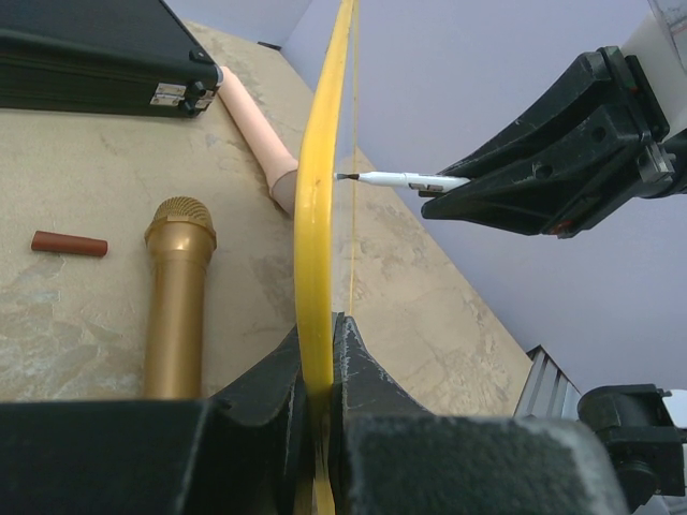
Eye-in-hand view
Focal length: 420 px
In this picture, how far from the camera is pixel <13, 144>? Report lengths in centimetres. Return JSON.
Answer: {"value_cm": 29.4}
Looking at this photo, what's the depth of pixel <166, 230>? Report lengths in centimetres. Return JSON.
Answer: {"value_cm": 28.6}
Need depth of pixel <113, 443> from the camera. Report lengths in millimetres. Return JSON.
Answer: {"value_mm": 40}
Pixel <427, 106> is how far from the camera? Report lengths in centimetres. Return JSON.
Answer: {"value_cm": 69.0}
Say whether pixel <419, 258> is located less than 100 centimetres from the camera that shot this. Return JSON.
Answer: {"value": true}
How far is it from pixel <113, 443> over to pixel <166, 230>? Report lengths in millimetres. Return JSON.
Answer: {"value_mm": 270}
